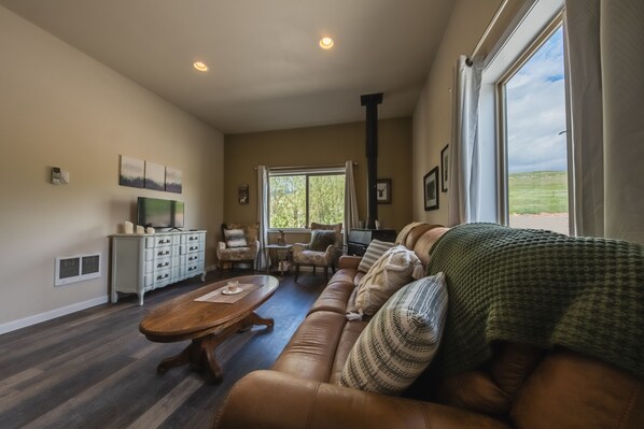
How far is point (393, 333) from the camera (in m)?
0.676
